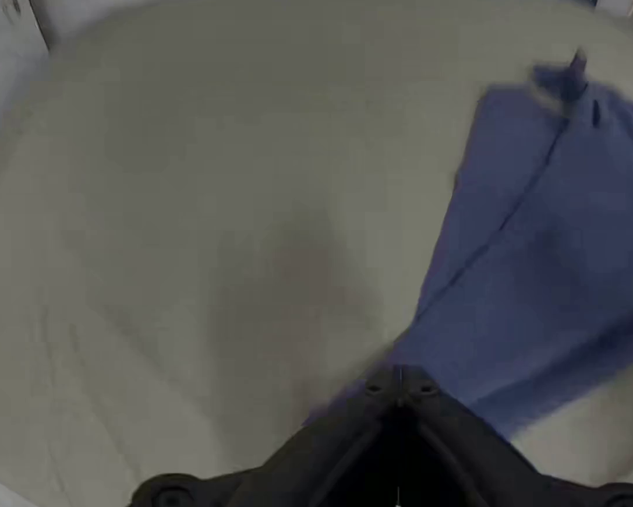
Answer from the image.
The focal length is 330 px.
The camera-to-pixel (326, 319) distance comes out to 23.1 centimeters.
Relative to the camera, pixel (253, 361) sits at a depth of 22.4 centimeters.
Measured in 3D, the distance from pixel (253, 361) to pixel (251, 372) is 0.8 centimeters.
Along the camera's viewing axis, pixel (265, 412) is 20.8 centimeters out.
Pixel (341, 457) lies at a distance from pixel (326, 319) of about 16.2 centimeters.
